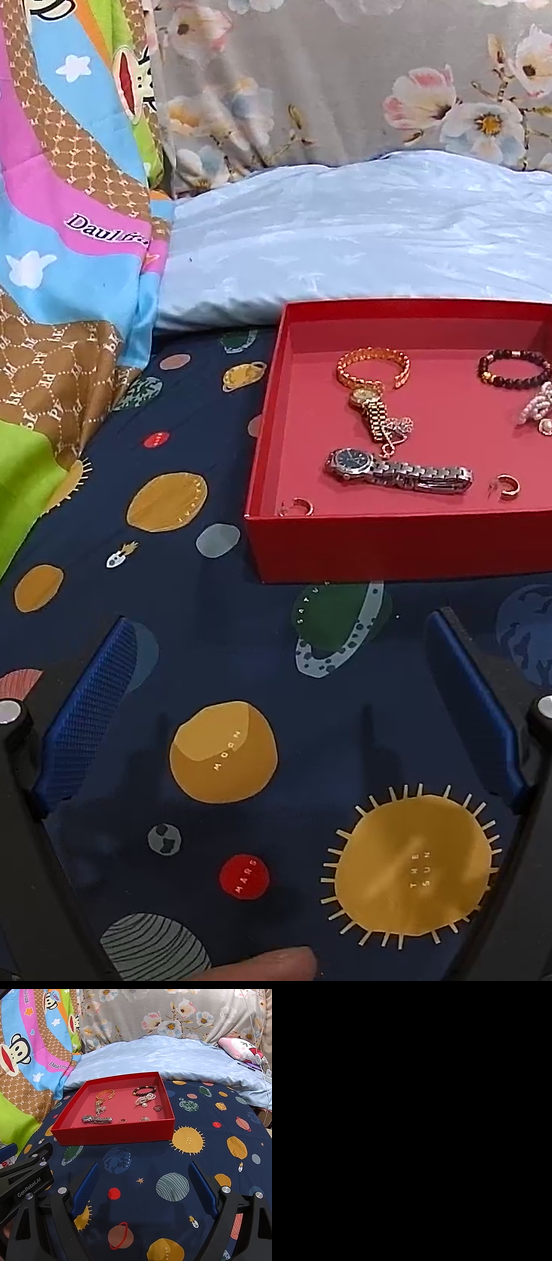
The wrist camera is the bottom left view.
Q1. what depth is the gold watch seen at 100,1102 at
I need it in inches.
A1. 14.0 inches or so.

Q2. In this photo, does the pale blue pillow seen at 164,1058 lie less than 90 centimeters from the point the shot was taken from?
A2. Yep

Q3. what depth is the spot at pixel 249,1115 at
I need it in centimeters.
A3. Maybe 25.9 centimeters.

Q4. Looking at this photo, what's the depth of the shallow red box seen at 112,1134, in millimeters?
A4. Somewhere near 222 millimeters.

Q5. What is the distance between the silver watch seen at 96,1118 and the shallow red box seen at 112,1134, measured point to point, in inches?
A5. About 3.7 inches, straight-line.

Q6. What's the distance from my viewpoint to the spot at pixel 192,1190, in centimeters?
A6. It's roughly 15.8 centimeters from the lens.

